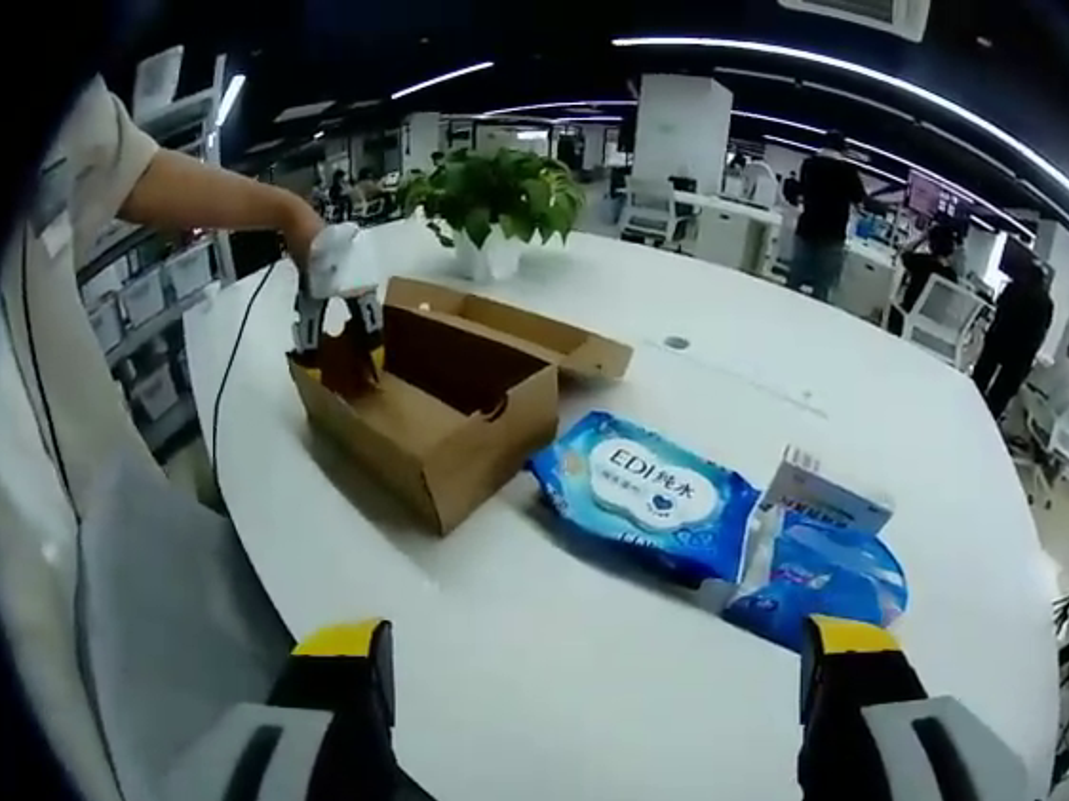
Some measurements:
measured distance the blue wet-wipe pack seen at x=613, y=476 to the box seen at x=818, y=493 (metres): 0.179
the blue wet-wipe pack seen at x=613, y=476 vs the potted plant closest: blue wet-wipe pack
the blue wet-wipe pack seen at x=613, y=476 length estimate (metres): 0.174
